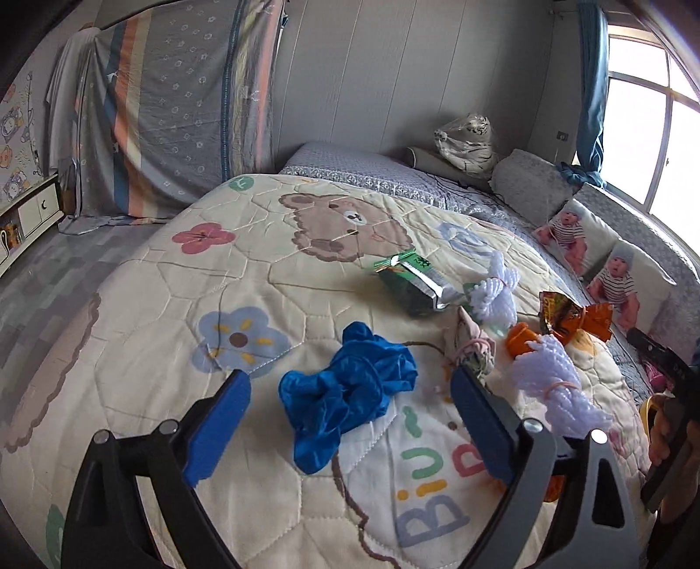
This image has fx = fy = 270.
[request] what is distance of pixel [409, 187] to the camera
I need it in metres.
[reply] 1.20 meters
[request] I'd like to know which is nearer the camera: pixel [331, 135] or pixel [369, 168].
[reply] pixel [369, 168]
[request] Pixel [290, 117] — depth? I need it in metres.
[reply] 1.67 meters
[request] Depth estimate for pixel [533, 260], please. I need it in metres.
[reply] 0.44 meters
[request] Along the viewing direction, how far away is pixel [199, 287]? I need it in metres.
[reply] 0.23 meters
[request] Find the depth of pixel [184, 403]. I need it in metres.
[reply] 0.14 meters
